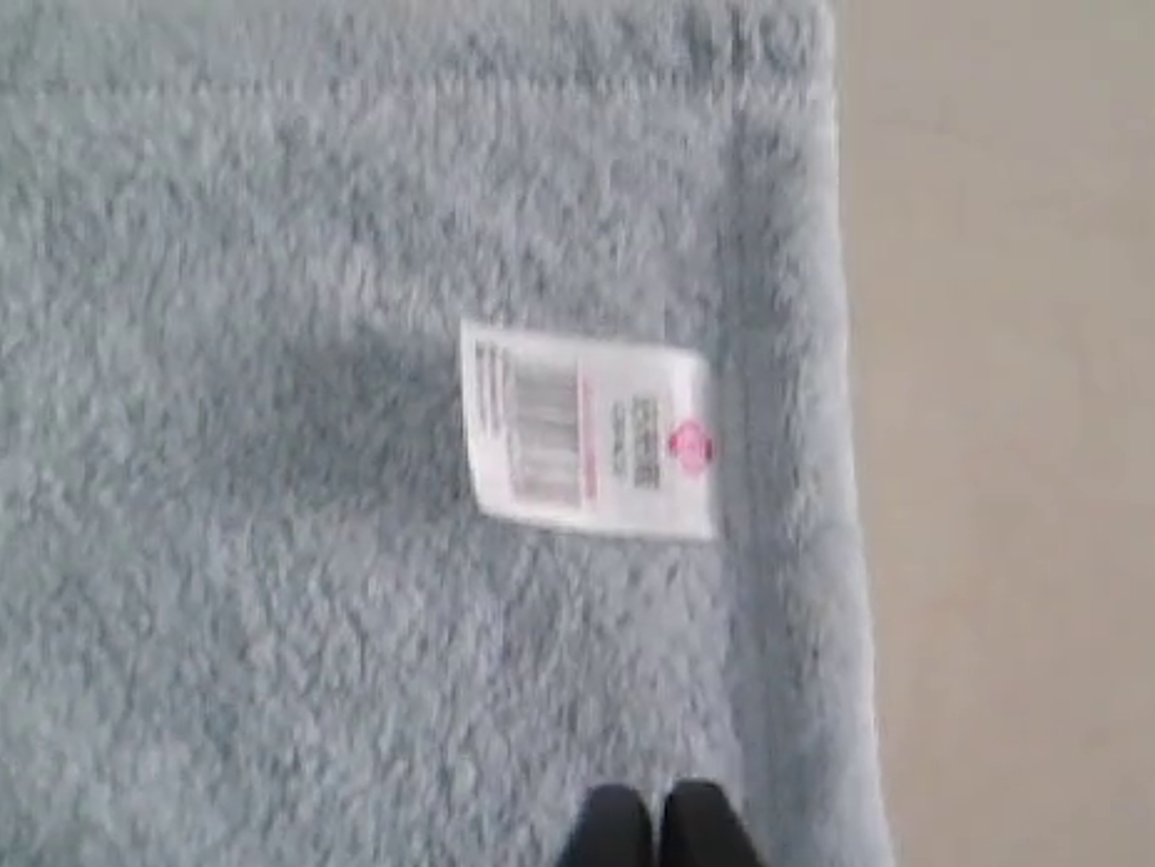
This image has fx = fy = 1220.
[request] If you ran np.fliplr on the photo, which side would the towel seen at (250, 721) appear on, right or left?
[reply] right
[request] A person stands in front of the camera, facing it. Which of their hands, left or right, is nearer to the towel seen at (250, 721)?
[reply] right
